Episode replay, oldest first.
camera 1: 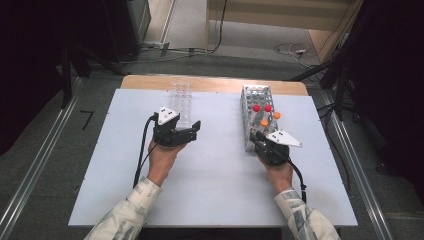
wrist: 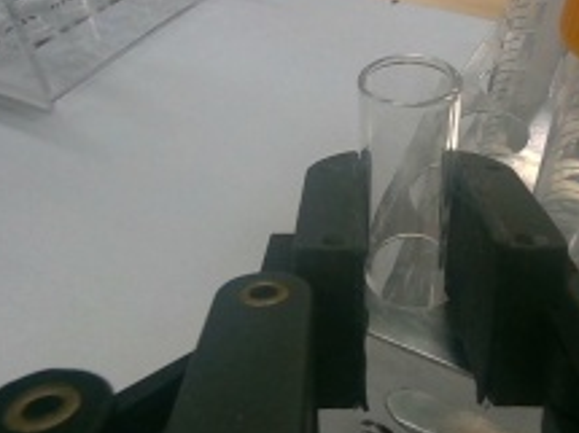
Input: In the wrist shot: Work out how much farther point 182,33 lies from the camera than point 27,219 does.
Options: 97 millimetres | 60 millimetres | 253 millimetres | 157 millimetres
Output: 97 millimetres
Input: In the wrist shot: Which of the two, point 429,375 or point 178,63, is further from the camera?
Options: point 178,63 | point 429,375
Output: point 178,63
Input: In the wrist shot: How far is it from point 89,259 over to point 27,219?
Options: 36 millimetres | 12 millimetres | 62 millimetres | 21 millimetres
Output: 36 millimetres
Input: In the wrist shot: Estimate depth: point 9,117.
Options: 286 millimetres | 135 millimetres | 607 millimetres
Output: 286 millimetres
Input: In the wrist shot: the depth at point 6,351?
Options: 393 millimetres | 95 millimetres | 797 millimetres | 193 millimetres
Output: 193 millimetres
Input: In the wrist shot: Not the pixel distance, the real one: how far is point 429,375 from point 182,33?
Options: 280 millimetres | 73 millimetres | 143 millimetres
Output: 280 millimetres
